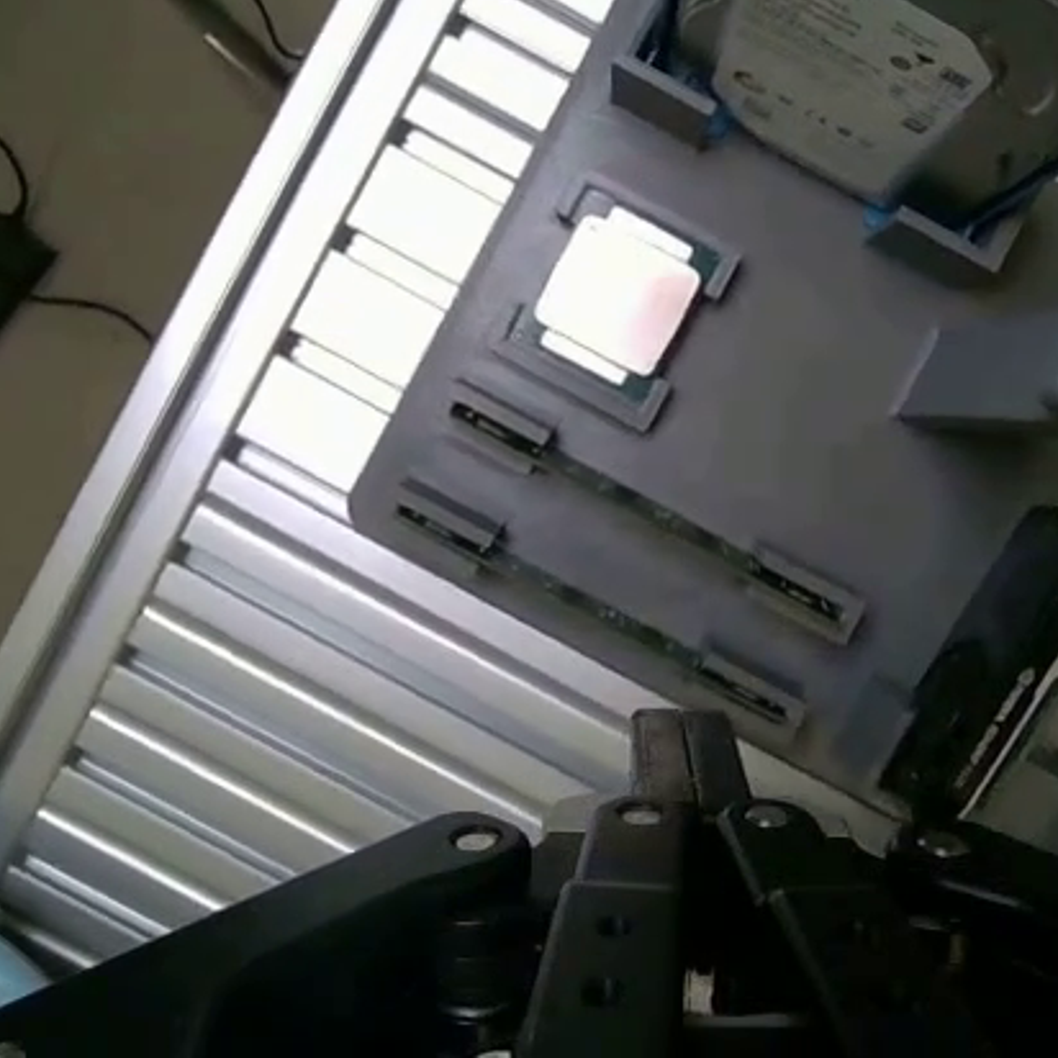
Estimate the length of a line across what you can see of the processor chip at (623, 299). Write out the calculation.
Actual size ≈ 4.2 cm
Opposite edges: (557, 263), (676, 328)
Size in pixels = √((676 − 557)² + (328 − 263)²) = 136 px
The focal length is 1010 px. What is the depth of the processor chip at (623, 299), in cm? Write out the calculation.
Depth = focal length × actual size / size in pixels = 1010 × 4.2 / 136 = 31.2 cm
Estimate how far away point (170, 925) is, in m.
0.35
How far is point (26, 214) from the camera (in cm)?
118.4
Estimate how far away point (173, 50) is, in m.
1.17
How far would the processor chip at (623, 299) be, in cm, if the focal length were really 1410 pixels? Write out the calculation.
Depth = focal length × actual size / size in pixels = 1410 × 4.2 / 136 = 43.5 cm
